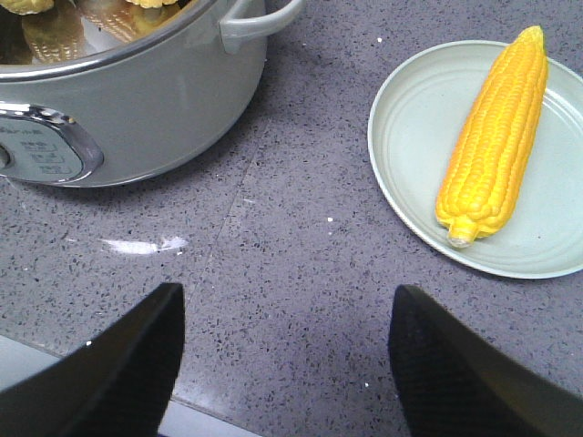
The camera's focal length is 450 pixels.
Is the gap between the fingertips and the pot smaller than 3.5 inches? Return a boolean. False
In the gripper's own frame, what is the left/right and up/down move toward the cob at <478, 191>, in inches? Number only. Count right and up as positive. [4.8, -1.0]
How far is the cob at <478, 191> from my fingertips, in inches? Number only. 8.4
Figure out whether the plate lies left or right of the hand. right
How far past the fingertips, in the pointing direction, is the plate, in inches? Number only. 10.5
